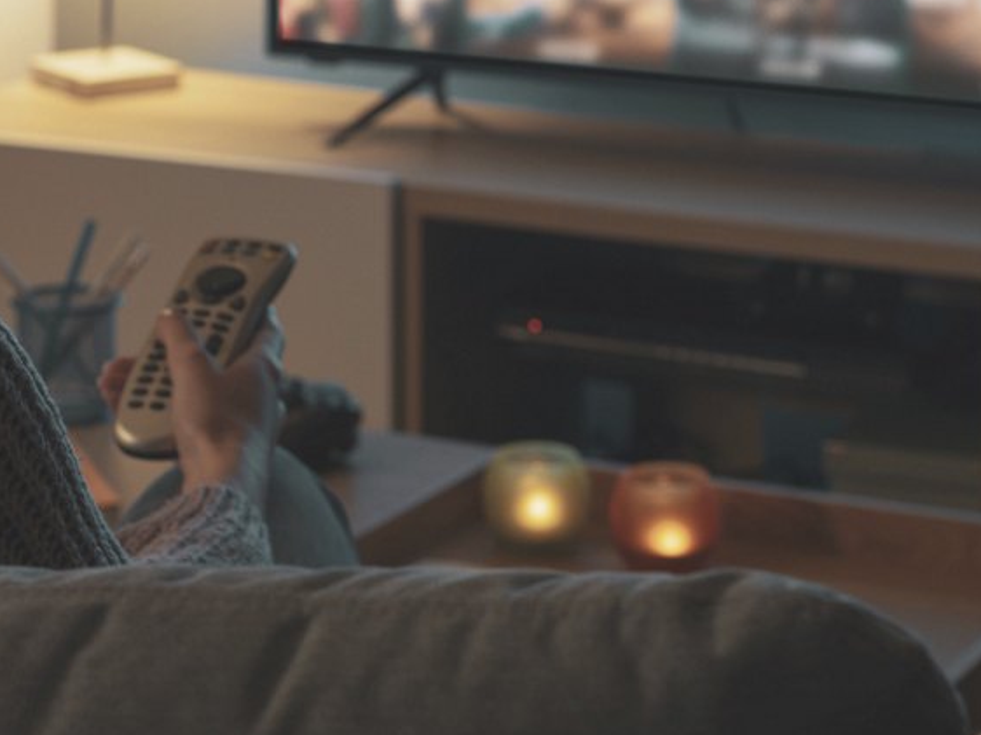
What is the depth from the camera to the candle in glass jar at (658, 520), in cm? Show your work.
Edges: (608, 513), (721, 513)
Real size across the view: about 8.9 cm
Size in pixels = 721 - 608 = 113 px
Focal length: about 2880 px
Depth = focal length * real size / size in pixels = 2880 * 8.9 / 113 = 226.8 cm
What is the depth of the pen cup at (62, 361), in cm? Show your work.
Edges: (72, 285), (72, 429)
Real size across the view: about 12.3 cm
Size in pixels = 429 - 285 = 144 px
Depth = focal length * real size / size in pixels = 2880 * 12.3 / 144 = 246.0 cm
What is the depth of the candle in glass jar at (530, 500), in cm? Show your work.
Edges: (482, 493), (591, 493)
Real size across the view: about 9.0 cm
Size in pixels = 591 - 482 = 109 px
Depth = focal length * real size / size in pixels = 2880 * 9.0 / 109 = 237.8 cm
